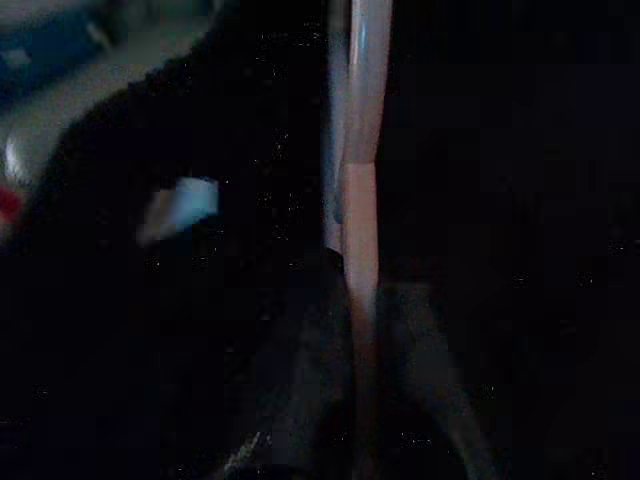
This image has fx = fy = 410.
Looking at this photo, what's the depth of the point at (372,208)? about 9.3 cm
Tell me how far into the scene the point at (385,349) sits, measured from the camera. about 6.9 cm
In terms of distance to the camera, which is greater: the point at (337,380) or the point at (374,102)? the point at (374,102)
